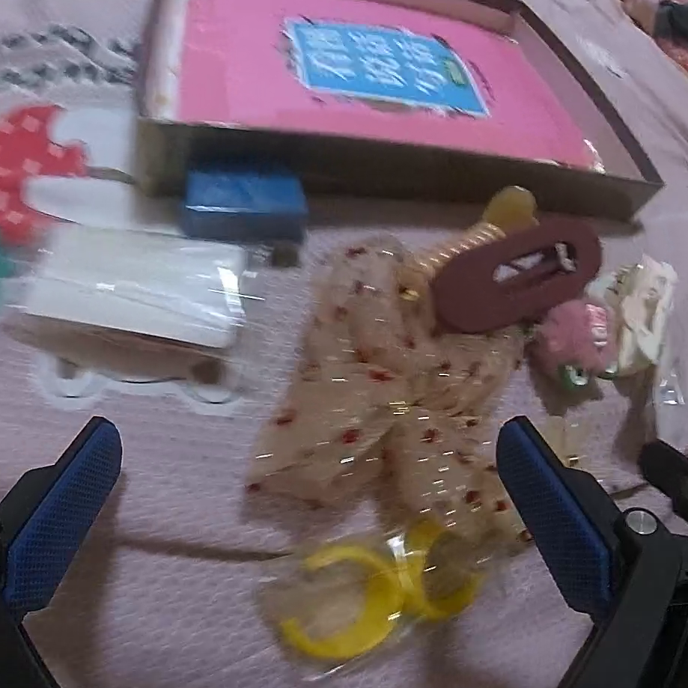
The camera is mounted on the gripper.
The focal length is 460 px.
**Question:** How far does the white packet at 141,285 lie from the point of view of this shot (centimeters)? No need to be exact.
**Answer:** around 14 centimeters

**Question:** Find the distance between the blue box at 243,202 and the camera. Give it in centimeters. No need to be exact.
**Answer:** around 16 centimeters

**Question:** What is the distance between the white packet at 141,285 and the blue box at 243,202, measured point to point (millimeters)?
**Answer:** around 45 millimeters

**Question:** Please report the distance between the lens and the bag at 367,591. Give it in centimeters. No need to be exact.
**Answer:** around 12 centimeters

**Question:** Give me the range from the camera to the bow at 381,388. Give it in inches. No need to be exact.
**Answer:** around 5 inches

